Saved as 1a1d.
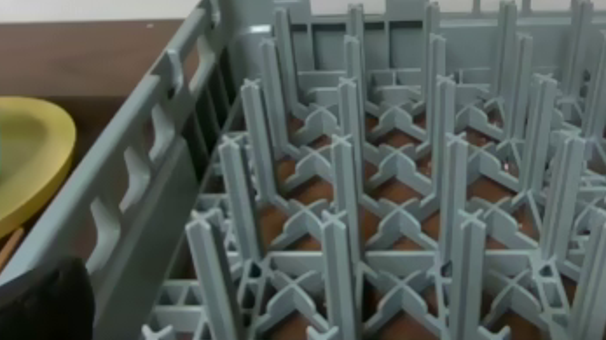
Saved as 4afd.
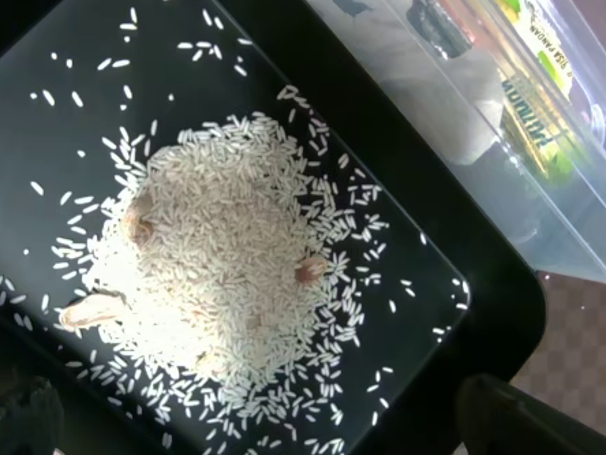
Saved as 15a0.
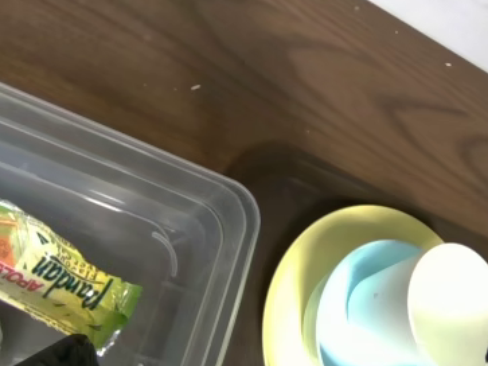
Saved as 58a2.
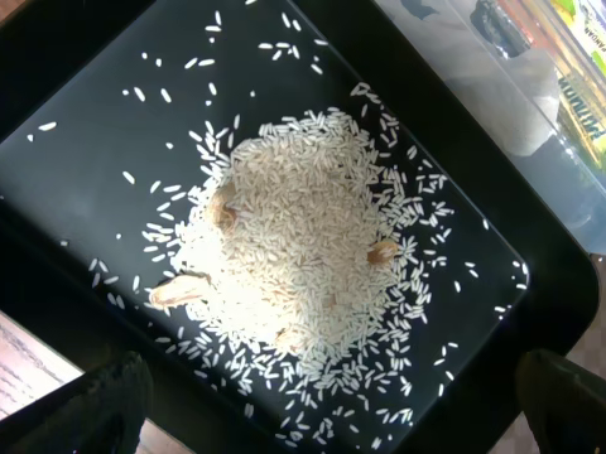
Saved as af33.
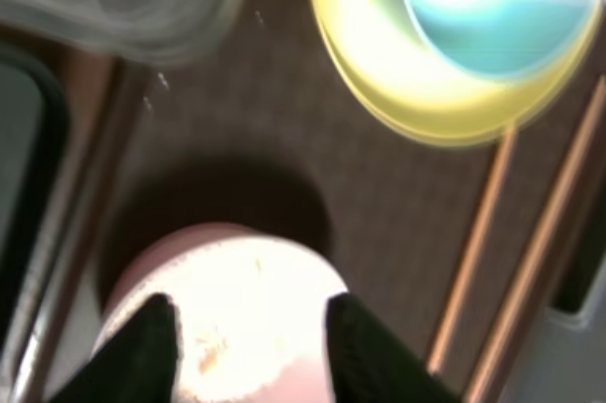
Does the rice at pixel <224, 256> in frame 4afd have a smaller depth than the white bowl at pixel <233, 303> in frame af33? Yes.
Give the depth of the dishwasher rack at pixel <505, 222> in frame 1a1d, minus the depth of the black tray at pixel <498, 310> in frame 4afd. 82 millimetres.
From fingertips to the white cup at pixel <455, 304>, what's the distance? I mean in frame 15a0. About 198 millimetres.
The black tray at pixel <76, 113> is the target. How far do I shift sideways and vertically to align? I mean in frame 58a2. Left by 113 millimetres and up by 38 millimetres.
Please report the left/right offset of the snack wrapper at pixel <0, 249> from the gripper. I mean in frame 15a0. Left by 153 millimetres.
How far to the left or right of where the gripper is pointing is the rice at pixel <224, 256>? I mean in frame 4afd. Left by 14 millimetres.
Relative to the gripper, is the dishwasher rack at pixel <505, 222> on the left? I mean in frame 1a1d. No.
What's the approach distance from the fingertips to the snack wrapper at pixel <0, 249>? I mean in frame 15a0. About 122 millimetres.
